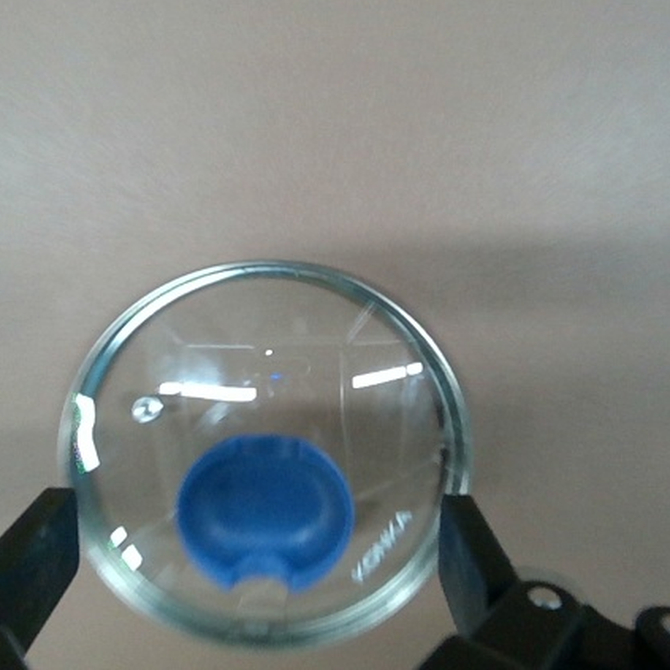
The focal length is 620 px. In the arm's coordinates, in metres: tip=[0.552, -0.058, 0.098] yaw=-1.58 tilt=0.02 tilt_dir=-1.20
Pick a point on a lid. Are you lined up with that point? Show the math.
Lid: pixel (266, 423)
Where the gripper would land: (265, 470)
Gap right in the image ≈ -0.001 m
Gap up in the image ≈ 0.000 m
Image right, in the arm's axes = (cos(yaw), sin(yaw)) = (cos(-1.58), sin(-1.58)) = (-0.009, -1.000)
Image up, in the arm's axes = (-sin(yaw), cos(yaw)) = (1.000, -0.009)
Move = gap right × image right + gap up × image up = -0.001 × (-0.009, -1.000) + 0.000 × (1.000, -0.009) = (0.000, 0.001) m
Target = tip + move = (0.552, -0.058) + (0.000, 0.001) = (0.552, -0.057) m
Distance to move = √(0.000² + 0.001²) = 0.001 m
Lined up (within 0.02 m)? 0.001 < 0.02, so yes
